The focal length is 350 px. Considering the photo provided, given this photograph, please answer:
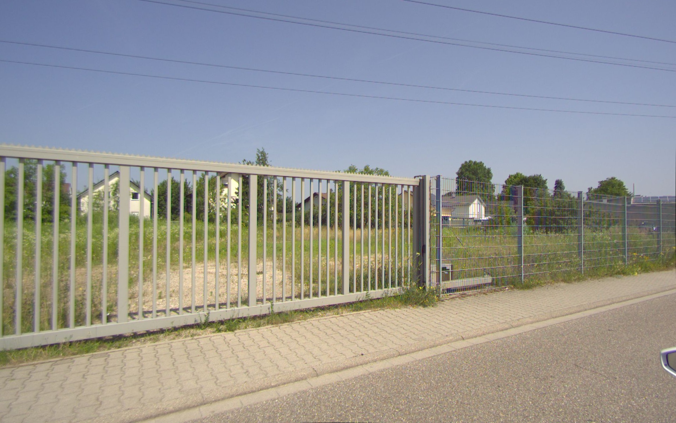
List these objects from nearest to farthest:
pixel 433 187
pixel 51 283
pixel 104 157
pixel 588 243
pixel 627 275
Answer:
1. pixel 104 157
2. pixel 433 187
3. pixel 51 283
4. pixel 627 275
5. pixel 588 243

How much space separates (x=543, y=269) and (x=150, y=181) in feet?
27.0

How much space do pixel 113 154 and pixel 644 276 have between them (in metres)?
11.2

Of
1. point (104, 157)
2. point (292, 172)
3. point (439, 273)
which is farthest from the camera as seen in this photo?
point (439, 273)

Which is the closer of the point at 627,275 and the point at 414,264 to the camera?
the point at 414,264

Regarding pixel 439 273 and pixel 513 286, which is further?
pixel 513 286

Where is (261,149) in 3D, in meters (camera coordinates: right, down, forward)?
(-10.87, -8.56, 47.62)

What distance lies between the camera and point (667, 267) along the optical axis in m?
10.1

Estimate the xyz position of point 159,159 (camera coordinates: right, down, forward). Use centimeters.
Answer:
(-216, -63, 415)

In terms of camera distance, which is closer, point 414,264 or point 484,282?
point 414,264

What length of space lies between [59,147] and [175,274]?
5.81 metres

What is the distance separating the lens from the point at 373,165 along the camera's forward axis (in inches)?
1417

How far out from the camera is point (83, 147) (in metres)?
3.76

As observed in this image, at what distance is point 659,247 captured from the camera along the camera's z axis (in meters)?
11.4

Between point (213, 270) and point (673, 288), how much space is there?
34.8 ft

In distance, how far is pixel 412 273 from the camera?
241 inches

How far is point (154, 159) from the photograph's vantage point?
13.4ft

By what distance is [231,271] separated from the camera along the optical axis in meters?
8.92

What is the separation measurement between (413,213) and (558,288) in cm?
339

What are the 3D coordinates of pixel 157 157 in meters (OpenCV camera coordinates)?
(-2.17, -0.64, 4.11)

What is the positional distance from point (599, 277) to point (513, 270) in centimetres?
260

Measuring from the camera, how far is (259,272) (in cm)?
899

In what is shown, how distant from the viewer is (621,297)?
6396 millimetres
